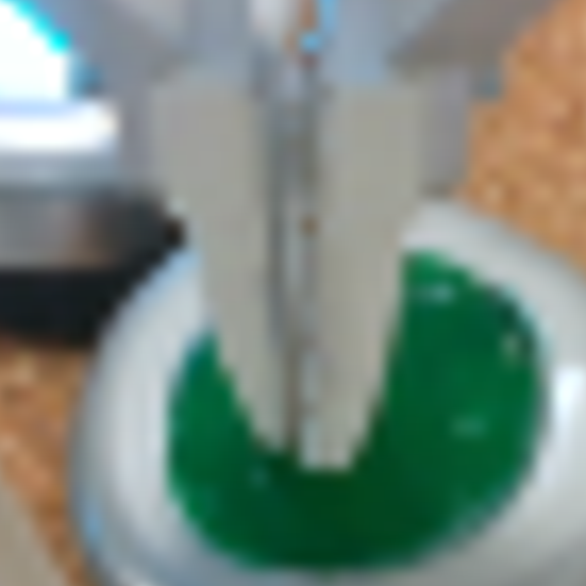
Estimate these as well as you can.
Prompt: What is the depth value of pixel column 92, row 192? Reply in plain English.
Response: Roughly 22.4cm from the viewpoint.

Prompt: Is distance camera to pixel column 426, row 259 smaller than 50cm?
Response: yes

Prompt: As seen in the photo, which lies farther from the camera: pixel column 527, row 510 or pixel column 544, row 159? Reply in plain English.
Response: It's pixel column 544, row 159.

Prompt: How much farther into the scene does pixel column 510, row 108 lie than pixel column 493, row 577? Reply in plain English.
Response: Pixel column 510, row 108 is 8.5cm farther back.

Prompt: Say the depth of pixel column 175, row 376. Reply in plain English.
Response: Pixel column 175, row 376 sits about 19.4cm away.

Prompt: What is the direct line distance between pixel column 544, row 159 and pixel column 175, row 376? Reply in plain English.
Response: 8.7cm or so.

